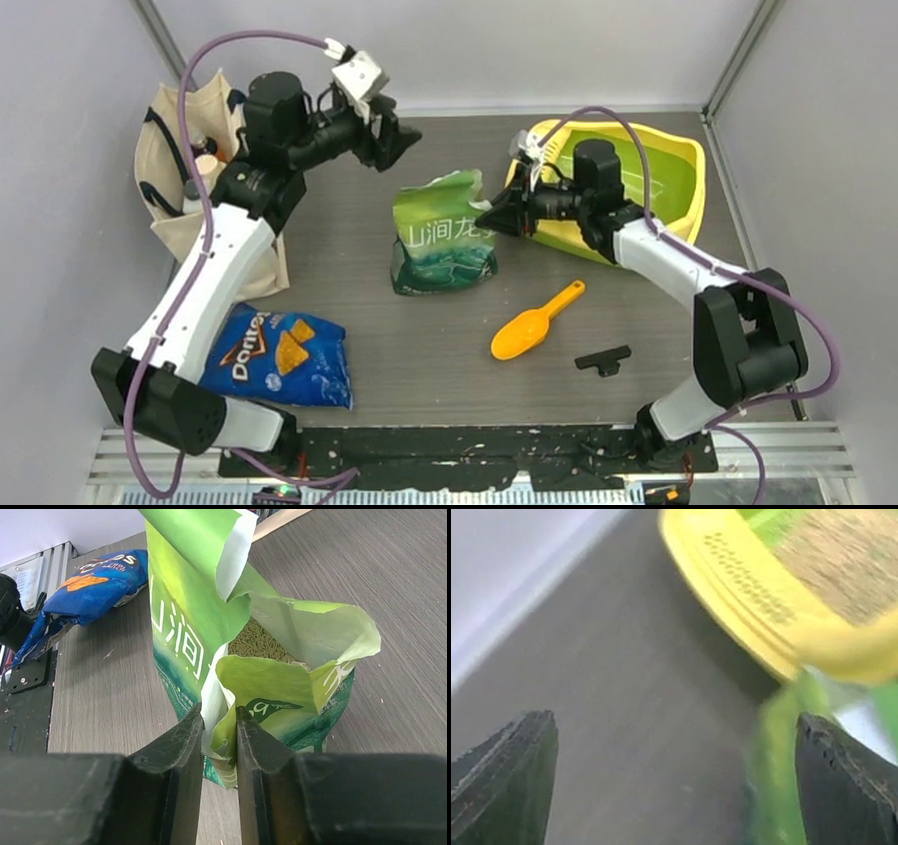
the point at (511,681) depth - 61 cm.
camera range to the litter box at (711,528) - 55 cm.
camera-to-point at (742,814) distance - 51 cm.
